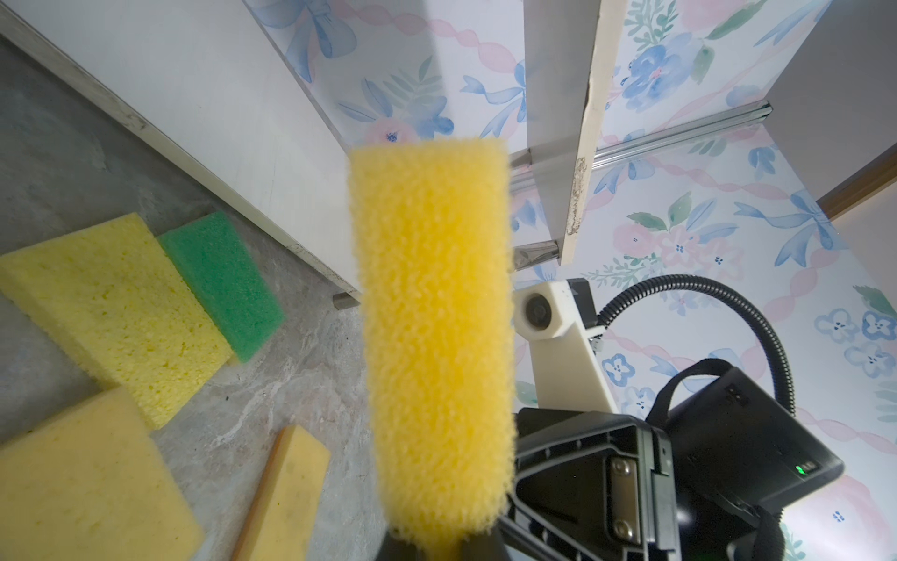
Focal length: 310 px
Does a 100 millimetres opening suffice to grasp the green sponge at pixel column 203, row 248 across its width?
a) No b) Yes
b)

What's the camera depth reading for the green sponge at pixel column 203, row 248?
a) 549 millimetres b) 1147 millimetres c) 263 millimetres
c)

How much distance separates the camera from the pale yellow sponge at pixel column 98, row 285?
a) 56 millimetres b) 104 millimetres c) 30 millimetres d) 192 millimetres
d)

